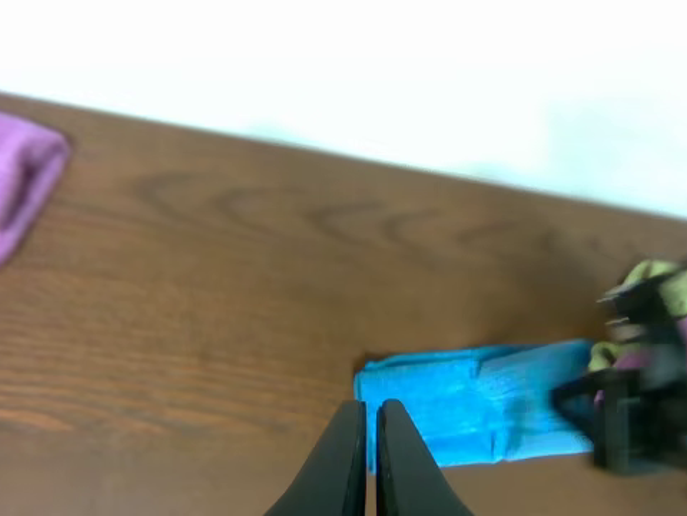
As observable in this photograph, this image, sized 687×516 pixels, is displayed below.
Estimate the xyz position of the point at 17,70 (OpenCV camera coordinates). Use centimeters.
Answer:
(-35.6, -20.5, 52.5)

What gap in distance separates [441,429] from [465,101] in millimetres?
386

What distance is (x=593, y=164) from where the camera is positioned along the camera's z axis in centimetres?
66.4

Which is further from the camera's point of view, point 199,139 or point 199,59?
point 199,139

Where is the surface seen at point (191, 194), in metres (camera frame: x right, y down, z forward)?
(-0.172, -0.072, 0.538)

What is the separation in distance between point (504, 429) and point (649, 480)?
8.83 inches

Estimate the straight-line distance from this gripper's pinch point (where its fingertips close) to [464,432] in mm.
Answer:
421

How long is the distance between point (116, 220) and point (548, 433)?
504 millimetres

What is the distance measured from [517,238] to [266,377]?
0.40m

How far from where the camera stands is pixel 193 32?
489 millimetres

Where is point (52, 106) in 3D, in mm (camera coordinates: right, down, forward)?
(-329, -171, 541)

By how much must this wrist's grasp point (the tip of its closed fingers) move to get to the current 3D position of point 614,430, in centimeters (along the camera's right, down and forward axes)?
(17.5, 8.0, 20.0)

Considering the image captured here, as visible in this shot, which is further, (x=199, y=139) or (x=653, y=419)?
(x=199, y=139)

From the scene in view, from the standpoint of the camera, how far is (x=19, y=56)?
51.1 centimetres

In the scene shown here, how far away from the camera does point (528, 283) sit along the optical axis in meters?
0.62

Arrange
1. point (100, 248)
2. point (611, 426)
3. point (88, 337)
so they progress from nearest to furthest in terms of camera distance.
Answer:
1. point (611, 426)
2. point (88, 337)
3. point (100, 248)

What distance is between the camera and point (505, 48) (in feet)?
1.67

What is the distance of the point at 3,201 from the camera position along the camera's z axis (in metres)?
0.43

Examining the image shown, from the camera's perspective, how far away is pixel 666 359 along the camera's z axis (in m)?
0.31

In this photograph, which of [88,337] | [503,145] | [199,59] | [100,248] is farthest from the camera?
[503,145]

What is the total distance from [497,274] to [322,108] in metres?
0.31

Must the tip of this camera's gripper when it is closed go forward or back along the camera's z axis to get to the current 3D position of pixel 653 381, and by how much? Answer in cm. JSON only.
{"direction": "forward", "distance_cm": 20.9}

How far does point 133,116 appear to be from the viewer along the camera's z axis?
1.856 feet

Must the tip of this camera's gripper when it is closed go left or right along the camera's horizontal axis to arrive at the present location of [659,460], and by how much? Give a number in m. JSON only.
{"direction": "right", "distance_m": 0.206}

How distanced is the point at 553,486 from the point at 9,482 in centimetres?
51.3

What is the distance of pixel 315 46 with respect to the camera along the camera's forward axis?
1.652 feet
